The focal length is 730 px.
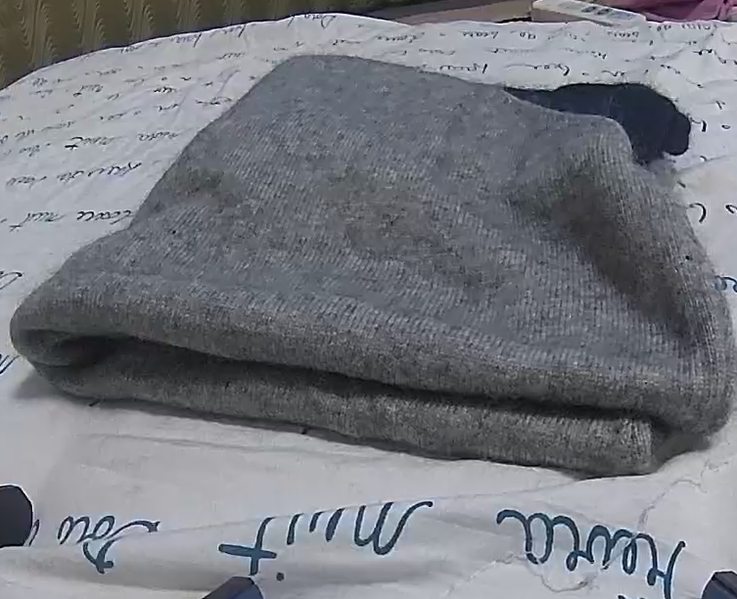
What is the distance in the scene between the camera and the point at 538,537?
0.484 ft

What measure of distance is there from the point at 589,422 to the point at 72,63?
862 mm

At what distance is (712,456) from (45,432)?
0.192 meters

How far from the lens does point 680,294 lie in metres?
0.177

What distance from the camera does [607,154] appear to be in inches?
8.47

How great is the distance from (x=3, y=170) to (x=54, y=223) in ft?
0.541

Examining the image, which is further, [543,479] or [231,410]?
[231,410]

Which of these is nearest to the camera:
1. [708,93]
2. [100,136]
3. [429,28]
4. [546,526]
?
[546,526]

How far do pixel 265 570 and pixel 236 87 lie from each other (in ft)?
1.609

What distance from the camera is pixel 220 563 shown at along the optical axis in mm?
146

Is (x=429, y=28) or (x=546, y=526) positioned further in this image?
(x=429, y=28)

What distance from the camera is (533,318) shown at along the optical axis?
0.196 m

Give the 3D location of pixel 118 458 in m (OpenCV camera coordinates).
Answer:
(-0.071, 0.042, 0.194)

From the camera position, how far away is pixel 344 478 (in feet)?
0.576

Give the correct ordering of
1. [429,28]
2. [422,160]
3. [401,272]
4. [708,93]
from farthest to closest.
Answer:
[429,28] > [708,93] > [422,160] > [401,272]

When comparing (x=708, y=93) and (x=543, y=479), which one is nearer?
(x=543, y=479)

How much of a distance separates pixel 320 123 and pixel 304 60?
0.092 meters

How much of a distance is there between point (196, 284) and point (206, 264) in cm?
2.2

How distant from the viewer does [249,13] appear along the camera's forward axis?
1.117 meters

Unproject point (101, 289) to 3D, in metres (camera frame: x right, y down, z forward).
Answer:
(-0.078, -0.005, 0.205)

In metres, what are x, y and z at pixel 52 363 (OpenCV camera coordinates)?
(-0.103, 0.017, 0.222)

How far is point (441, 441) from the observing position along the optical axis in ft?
0.584

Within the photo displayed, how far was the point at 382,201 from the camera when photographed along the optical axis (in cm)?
23.8
